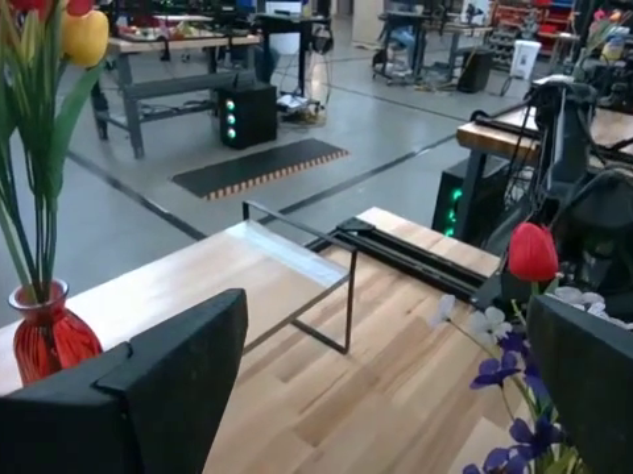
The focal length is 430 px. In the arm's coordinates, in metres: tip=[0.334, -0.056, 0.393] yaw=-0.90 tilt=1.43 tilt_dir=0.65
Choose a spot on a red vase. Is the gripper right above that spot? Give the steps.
Red vase: pixel (57, 341)
Spot straight below the gripper: below the image
Offset right in the image ≈ -0.214 m
Offset up in the image ≈ 0.160 m
Image right, in the arm's axes = (cos(yaw), sin(yaw)) = (cos(-0.90), sin(-0.90)) = (0.622, -0.783)
Image up, in the arm's axes = (-sin(yaw), cos(yaw)) = (0.783, 0.622)
Move = offset right × image right + offset up × image up = -0.214 × (0.622, -0.783) + 0.160 × (0.783, 0.622) = (-0.008, 0.267) m
Goal = tip + move = (0.334, -0.056) + (-0.008, 0.267) = (0.326, 0.211) m
Distance to move = √((-0.008)² + 0.267²) = 0.267 m
Lined up (within 0.02 m)? 0.267 ≥ 0.02, so no
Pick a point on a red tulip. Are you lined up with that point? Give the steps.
Red tulip: pixel (532, 252)
Spot straight below the gripper: below the image
Offset right in the image ≈ 0.139 m
Offset up in the image ≈ 0.199 m
Image right, in the arm's axes = (cos(yaw), sin(yaw)) = (cos(-0.90), sin(-0.90)) = (0.622, -0.783)
Image up, in the arm's axes = (-sin(yaw), cos(yaw)) = (0.783, 0.622)
Move = offset right × image right + offset up × image up = 0.139 × (0.622, -0.783) + 0.199 × (0.783, 0.622) = (0.242, 0.015) m
Goal = tip + move = (0.334, -0.056) + (0.242, 0.015) = (0.576, -0.041) m
Distance to move = √(0.242² + 0.015²) = 0.242 m
Lined up (within 0.02 m)? 0.242 ≥ 0.02, so no
